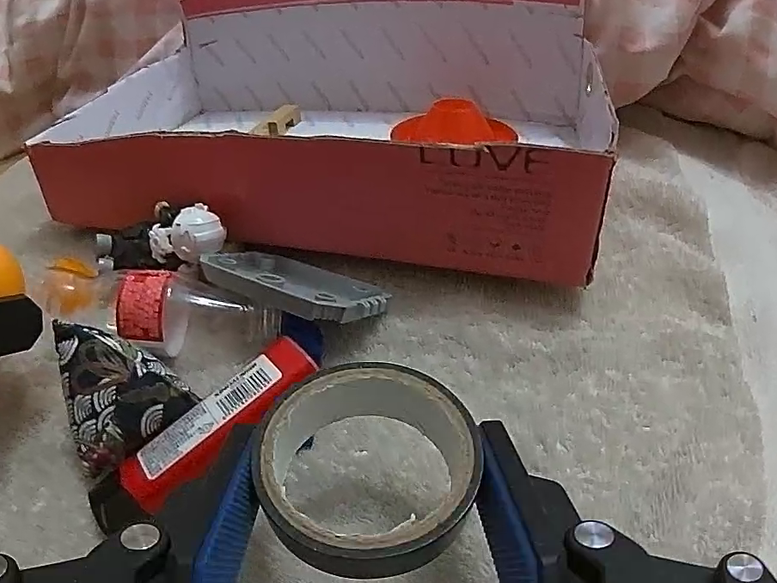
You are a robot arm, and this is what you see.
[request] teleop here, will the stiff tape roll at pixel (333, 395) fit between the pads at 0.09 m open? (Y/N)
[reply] Y
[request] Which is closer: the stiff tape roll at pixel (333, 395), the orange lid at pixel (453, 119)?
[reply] Closer: the stiff tape roll
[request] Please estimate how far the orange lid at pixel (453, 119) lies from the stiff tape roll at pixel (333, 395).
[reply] That's roughly 18.7 cm.
